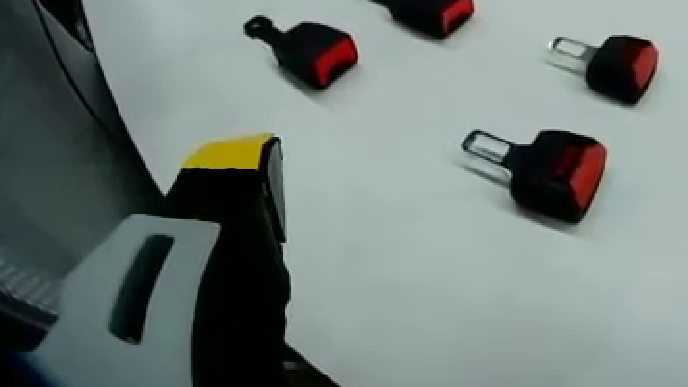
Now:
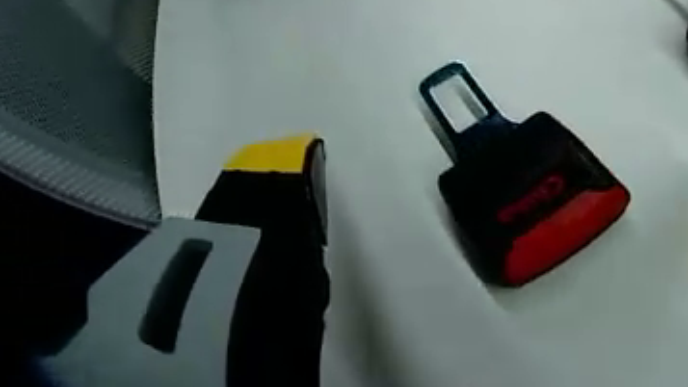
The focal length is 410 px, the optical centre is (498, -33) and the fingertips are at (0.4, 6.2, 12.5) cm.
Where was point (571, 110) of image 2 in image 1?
[556, 125]
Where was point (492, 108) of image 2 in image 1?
[510, 143]
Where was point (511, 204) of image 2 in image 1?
[558, 165]
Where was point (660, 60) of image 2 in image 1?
[574, 96]
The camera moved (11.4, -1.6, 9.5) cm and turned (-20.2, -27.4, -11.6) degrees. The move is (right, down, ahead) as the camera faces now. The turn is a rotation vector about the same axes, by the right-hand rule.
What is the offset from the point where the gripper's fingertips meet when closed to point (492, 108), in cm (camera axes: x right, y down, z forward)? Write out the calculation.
In image 1: (510, 143)
Lens distortion: small
Without the rotation = (510, 143) rotated by (20.2, 27.4, 11.6) degrees = (691, 17)
Parallax in x = 691 − 492 = 199 px
Pixels from centre = 691 − 498 = 193 px
Depth = (focal length × move right − pixels from centre × move ahead) ÷ parallax = (410 × 11.4 − 193 × 9.5) ÷ 199 = (4674 − 1833.5) ÷ 199 = 2840.5 ÷ 199 = 14.3 cm
Right of the camera ≈ -0.2 cm
Down from the camera ≈ 5.1 cm
Offset = (right, down, depth) − fingertips = (-0.2, 5.1, 14.3) − (0.4, 6.2, 12.5) = (-0.6, -1.1, 1.8) cm
Would the fingertips close on that exact spot? no
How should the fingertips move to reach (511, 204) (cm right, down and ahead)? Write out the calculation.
In image 1: (558, 165)
Lens distortion: noticeable, but triangulation still works here
Without the rotation = (558, 165) rotated by (20.2, 27.4, 11.6) degrees = (738, 54)
Parallax in x = 738 − 511 = 227 px
Pixels from centre = 738 − 498 = 240 px
Depth = (focal length × move right − pixels from centre × move ahead) ÷ parallax = (410 × 11.4 − 240 × 9.5) ÷ 227 = (4674 − 2280) ÷ 227 = 2394 ÷ 227 = 10.5 cm
Right of the camera ≈ 0.4 cm
Down from the camera ≈ 6.9 cm
Offset = (right, down, depth) − fingertips = (0.4, 6.9, 10.5) − (0.4, 6.2, 12.5) = (0.0, 0.7, -2.0) cm
Would the fingertips close on that exact spot? yes
